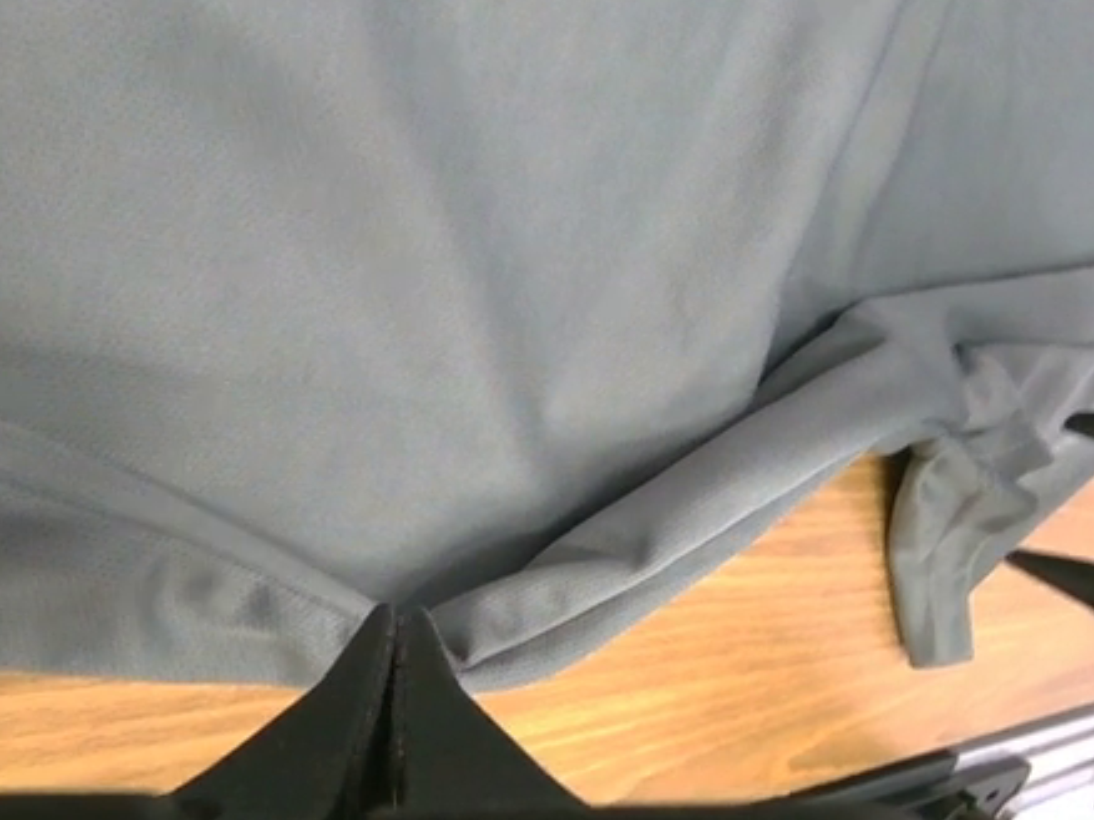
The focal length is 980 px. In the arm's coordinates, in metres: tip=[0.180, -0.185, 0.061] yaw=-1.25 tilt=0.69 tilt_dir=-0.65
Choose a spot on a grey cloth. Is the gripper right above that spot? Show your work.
Grey cloth: at (385, 220)
Spot straight below the gripper: (253, 500)
Offset right in the picture: about 0.030 m
Offset up in the picture: about 0.048 m
Picture right, in the arm's axes = (cos(yaw), sin(yaw)) = (cos(-1.25), sin(-1.25)) = (0.315, -0.949)
Picture up, in the arm's axes = (-sin(yaw), cos(yaw)) = (0.949, 0.315)
Move = offset right * picture right + offset up * picture up = 0.030 * (0.315, -0.949) + 0.048 * (0.949, 0.315) = (0.055, -0.013) m
Target = tip + move = (0.180, -0.185) + (0.055, -0.013) = (0.235, -0.198) m
Length of the move = sqrt(0.055^2 + (-0.013)^2) = 0.057 m
Lined up (within 0.02 m)? 0.057 >= 0.02, so no
